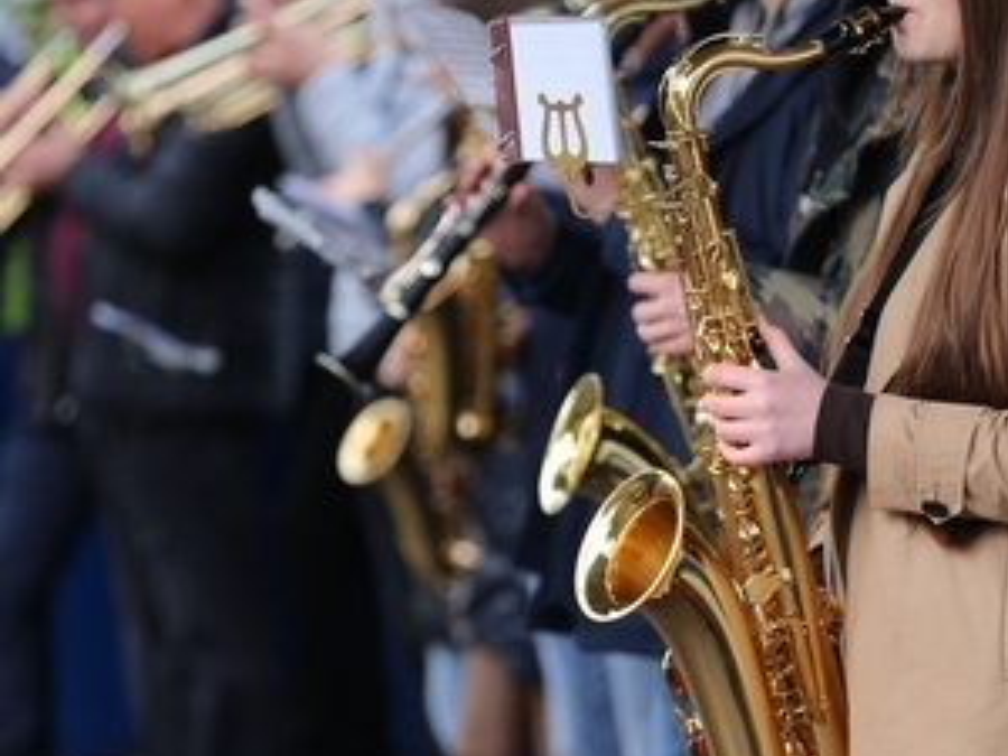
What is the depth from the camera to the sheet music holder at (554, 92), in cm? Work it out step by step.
Opposite edges: (550, 16), (551, 169)
True span across the line of sight: about 15.9 cm
Apparent span = sqrt((551 - 550)^2 + (169 - 16)^2) = 153 px
Focal length: about 6200 px
Distance = focal length * true span / apparent span = 6200 * 15.9 / 153 = 644.3 cm
